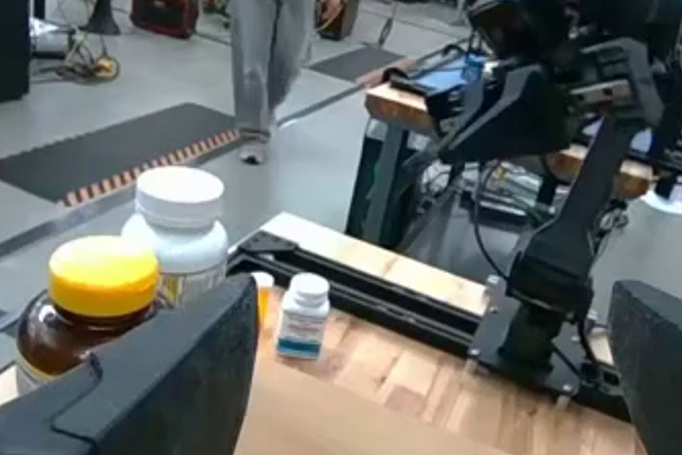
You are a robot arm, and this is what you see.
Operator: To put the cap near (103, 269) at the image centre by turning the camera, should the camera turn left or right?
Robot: left
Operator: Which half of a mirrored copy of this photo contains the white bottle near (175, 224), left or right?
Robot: right
